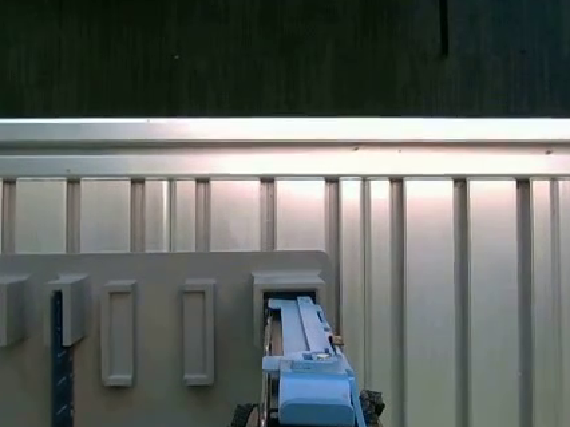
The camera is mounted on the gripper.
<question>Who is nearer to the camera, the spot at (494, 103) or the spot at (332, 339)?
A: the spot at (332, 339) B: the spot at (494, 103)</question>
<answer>A</answer>
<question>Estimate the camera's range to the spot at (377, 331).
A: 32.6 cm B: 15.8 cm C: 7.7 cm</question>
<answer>A</answer>
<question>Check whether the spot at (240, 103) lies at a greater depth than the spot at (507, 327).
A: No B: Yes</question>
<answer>B</answer>
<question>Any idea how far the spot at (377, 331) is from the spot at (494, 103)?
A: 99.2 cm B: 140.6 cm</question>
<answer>A</answer>
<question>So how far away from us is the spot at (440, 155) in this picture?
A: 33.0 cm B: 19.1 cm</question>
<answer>A</answer>
